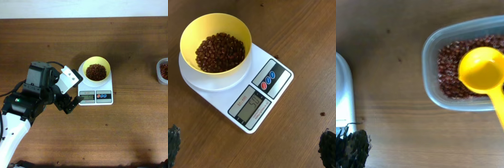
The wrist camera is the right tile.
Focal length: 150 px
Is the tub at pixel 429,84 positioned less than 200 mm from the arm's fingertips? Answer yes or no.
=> Yes.
